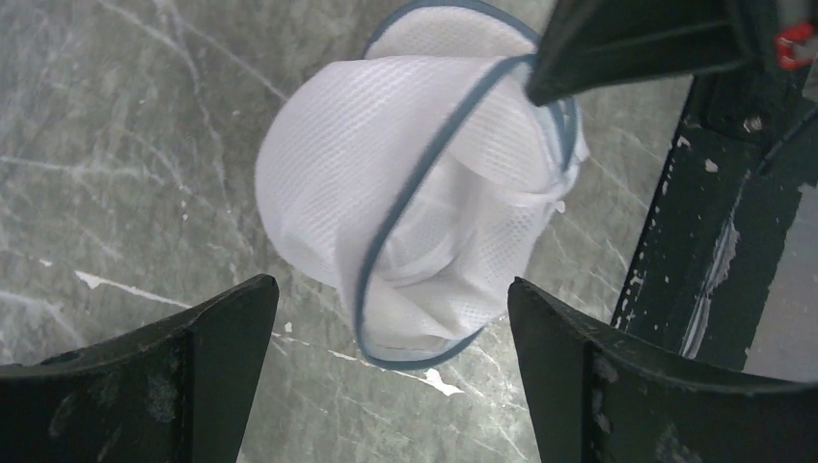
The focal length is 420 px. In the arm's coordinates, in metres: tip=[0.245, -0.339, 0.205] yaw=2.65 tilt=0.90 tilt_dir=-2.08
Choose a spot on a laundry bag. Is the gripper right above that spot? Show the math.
Laundry bag: at (416, 166)
Where the gripper would land: (393, 267)
Error right in the image ~ 0.009 m
Error up in the image ~ 0.045 m
Image right, in the arm's axes = (cos(yaw), sin(yaw)) = (cos(2.65), sin(2.65)) = (-0.882, 0.472)
Image up, in the arm's axes = (-sin(yaw), cos(yaw)) = (-0.472, -0.882)
Move = error right * image right + error up * image up = 0.009 * (-0.882, 0.472) + 0.045 * (-0.472, -0.882) = (-0.029, -0.035) m
Target = tip + move = (0.245, -0.339) + (-0.029, -0.035) = (0.216, -0.374) m
Length of the move = sqrt((-0.029)**2 + (-0.035)**2) = 0.045 m
Lined up (within 0.02 m)? 0.045 >= 0.02, so no
